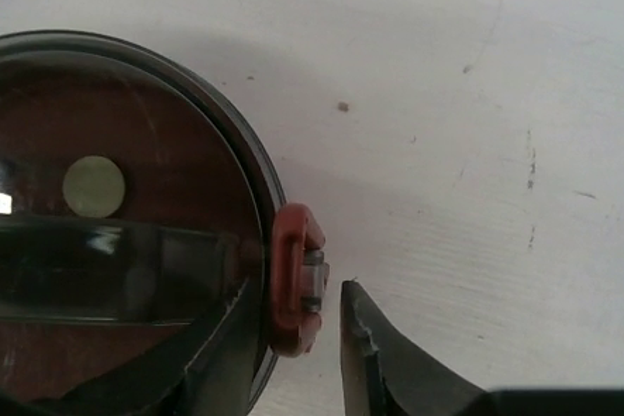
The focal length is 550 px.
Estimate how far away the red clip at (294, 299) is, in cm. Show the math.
True size ≈ 4.5 cm
Edges: (292, 356), (299, 204)
Size in the image = √((299 - 292)² + (356 - 204)²) = 152 px
Depth = focal length × true size / size in the image = 550 × 4.5 / 152 = 16.3 cm
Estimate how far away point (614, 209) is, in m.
0.306
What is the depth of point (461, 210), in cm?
30.7
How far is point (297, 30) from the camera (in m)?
0.318
